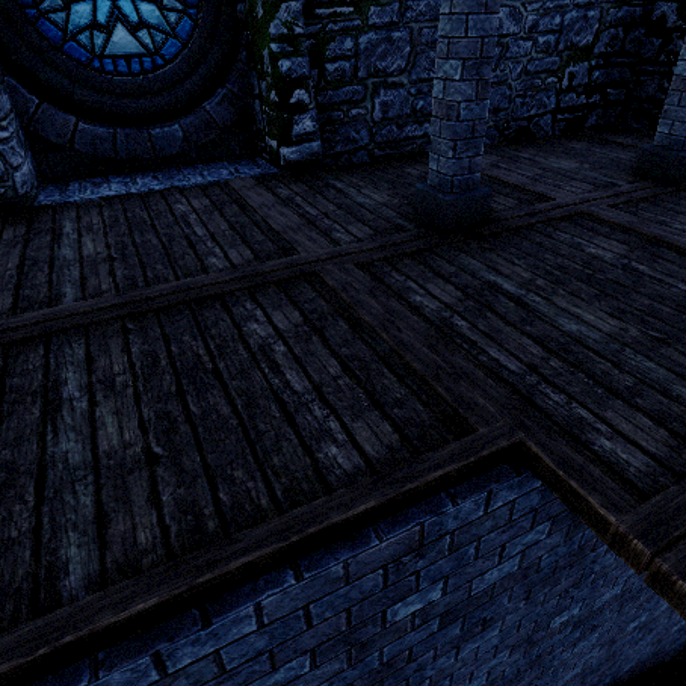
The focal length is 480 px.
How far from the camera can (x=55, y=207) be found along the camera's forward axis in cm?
544

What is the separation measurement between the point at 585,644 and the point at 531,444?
3.66m

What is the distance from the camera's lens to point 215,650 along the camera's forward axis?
1.92 m

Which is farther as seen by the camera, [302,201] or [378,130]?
[378,130]

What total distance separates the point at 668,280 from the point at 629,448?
2053 millimetres

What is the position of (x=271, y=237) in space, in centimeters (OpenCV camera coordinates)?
(-67, -100, 455)

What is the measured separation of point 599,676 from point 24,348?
6872 millimetres

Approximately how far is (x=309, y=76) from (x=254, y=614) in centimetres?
567

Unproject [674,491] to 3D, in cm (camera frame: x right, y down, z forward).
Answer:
(141, 63, 204)

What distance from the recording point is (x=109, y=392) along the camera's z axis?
9.05 feet

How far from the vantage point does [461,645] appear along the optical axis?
10.3 ft

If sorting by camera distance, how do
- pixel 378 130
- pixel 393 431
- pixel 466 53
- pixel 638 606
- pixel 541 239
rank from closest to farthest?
pixel 393 431 < pixel 466 53 < pixel 541 239 < pixel 638 606 < pixel 378 130

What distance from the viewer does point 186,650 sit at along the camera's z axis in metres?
1.84

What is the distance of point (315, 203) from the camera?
5.35 metres

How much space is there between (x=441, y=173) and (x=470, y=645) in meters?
3.69

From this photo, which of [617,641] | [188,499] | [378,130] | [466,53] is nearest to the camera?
[188,499]

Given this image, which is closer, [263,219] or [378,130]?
[263,219]

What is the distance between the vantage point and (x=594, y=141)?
7.61m

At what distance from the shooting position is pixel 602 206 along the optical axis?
197 inches

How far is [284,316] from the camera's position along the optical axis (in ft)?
11.1

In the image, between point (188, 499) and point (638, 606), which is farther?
point (638, 606)

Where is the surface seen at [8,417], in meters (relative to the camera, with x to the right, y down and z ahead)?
(-1.76, 0.39, 2.61)

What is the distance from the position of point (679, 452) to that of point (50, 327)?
3738mm
